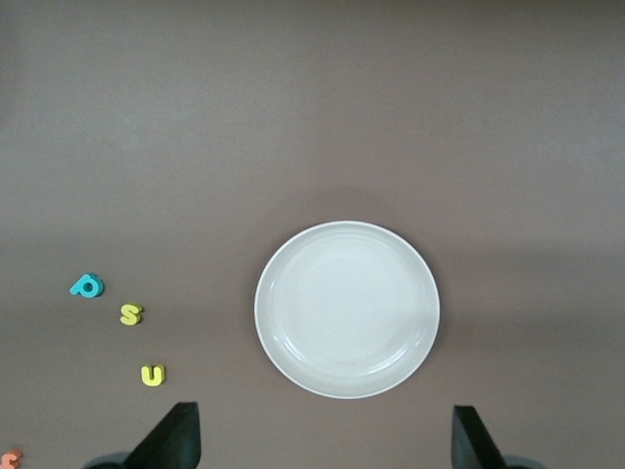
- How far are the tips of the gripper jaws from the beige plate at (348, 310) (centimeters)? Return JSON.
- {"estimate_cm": 32.0}
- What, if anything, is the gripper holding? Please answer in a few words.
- Nothing; the gripper is empty.
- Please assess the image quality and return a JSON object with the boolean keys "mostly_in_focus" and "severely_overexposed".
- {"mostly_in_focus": true, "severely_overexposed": false}
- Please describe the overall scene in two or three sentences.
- A round, empty white plate rests on a plain greyish-brown surface. Several small, colourful letter-shaped pieces in blue, yellow and orange are scattered to the left. Two dark gripper fingers are visible along the bottom edge of the image.
